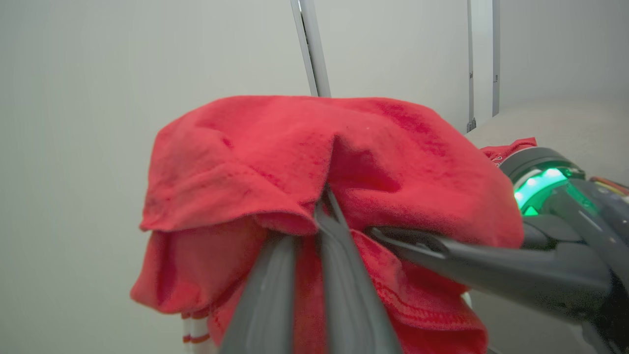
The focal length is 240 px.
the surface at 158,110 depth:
502 millimeters
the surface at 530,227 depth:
101 millimeters
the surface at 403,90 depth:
974 millimeters
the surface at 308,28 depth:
677 millimeters
